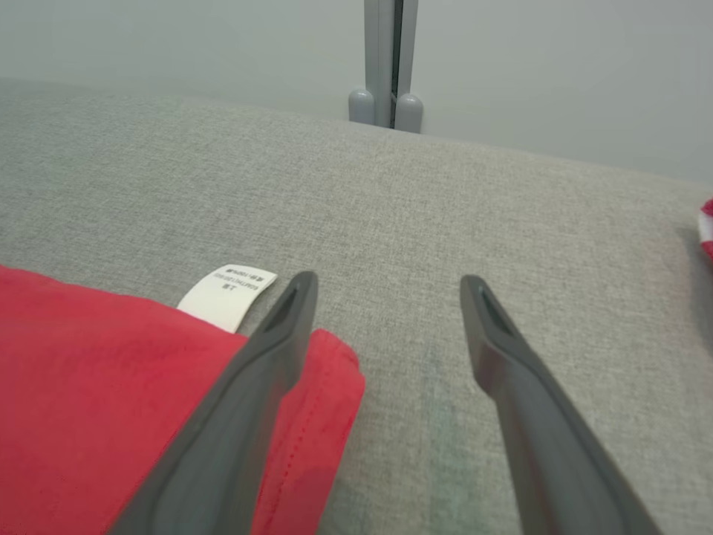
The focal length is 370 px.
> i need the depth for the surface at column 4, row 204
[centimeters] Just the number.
20.1
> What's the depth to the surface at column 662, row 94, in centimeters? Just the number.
40.8
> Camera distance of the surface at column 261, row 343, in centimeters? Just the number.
8.3
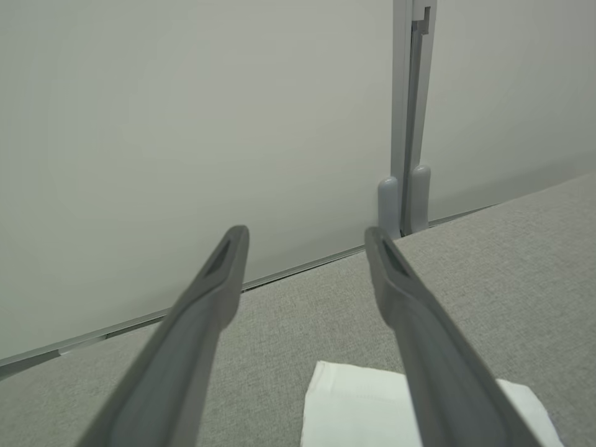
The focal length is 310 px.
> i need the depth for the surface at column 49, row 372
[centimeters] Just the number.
28.6
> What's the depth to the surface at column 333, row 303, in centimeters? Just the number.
26.0
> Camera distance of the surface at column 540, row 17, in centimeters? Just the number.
42.0
